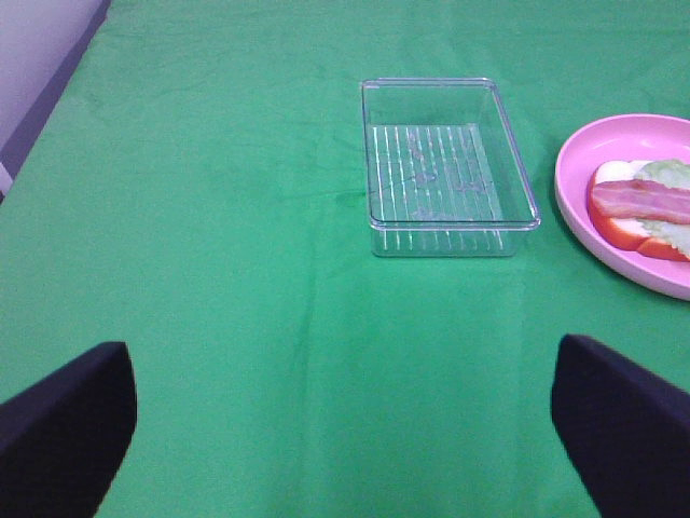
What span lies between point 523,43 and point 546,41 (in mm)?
29

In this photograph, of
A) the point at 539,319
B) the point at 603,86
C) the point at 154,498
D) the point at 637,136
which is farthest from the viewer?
the point at 603,86

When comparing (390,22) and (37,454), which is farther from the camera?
(390,22)

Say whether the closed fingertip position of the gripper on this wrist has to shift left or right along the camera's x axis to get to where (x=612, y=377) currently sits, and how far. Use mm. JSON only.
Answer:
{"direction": "right", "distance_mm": 50}

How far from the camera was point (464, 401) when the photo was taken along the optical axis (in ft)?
1.209

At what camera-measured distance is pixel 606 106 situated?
0.581 meters

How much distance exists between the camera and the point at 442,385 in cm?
37.6

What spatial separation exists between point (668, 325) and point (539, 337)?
0.335 feet

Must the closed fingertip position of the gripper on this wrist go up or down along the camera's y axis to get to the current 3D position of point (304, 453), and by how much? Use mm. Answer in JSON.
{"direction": "down", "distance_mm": 109}

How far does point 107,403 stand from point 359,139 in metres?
0.458

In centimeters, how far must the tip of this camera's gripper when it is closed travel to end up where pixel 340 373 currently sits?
26.7

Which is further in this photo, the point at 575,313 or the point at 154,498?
the point at 575,313

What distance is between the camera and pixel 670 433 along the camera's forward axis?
8.3cm

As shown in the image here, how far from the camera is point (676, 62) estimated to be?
0.638 meters

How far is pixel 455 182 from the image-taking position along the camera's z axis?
19.82 inches

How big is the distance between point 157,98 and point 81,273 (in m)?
0.229

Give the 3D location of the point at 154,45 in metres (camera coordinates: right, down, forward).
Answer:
(-0.224, -0.226, 0.639)

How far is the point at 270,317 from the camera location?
40.7 cm

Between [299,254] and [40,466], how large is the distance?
0.362 meters

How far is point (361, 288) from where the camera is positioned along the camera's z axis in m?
0.426

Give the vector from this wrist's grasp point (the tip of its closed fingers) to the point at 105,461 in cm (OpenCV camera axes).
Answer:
(-4.7, 1.3, -1.4)

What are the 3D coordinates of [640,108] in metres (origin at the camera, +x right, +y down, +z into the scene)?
(0.321, -0.137, 0.580)

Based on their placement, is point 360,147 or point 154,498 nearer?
point 154,498

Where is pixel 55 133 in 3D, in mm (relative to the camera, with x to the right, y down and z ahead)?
(-287, -102, 535)

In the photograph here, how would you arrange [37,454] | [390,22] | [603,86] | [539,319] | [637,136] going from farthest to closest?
[390,22] → [603,86] → [637,136] → [539,319] → [37,454]

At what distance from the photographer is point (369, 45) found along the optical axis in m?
0.649

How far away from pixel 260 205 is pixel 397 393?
20.8 cm
